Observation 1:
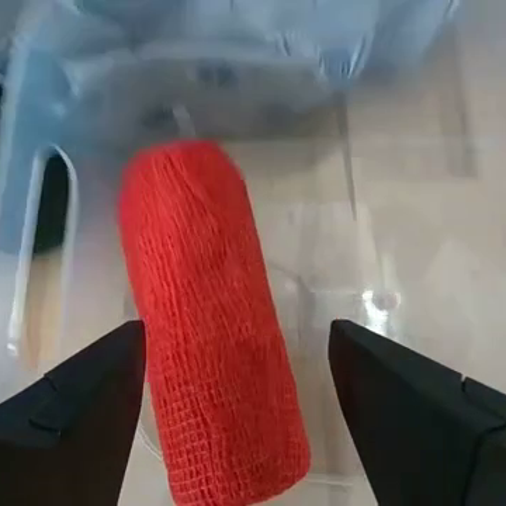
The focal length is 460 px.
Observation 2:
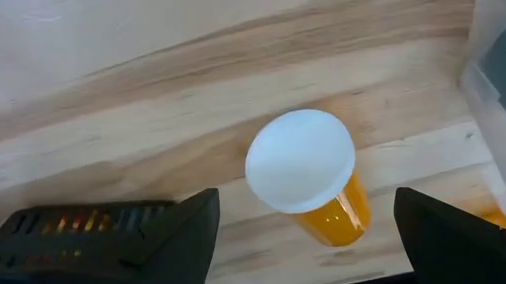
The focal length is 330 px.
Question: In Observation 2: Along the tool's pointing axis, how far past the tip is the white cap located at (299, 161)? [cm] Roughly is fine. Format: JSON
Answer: {"result_cm": 2}

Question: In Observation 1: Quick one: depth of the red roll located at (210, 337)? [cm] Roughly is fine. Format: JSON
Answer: {"result_cm": 12}

